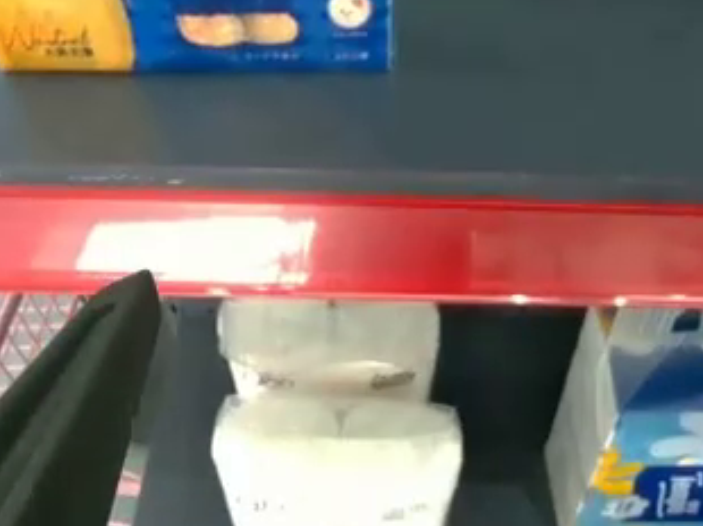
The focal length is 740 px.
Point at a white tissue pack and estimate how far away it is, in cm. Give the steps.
Position in the image: (336, 465)
Edges: (222, 486), (449, 499)
Size in the image = √((449 - 222)² + (499 - 486)²) = 227 px
Real size ≈ 16.4 cm
Depth = focal length × real size / size in the image = 740 × 16.4 / 227 = 53.5 cm
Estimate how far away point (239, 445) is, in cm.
51.9
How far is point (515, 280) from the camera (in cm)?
27.3
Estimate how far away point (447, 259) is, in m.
0.270
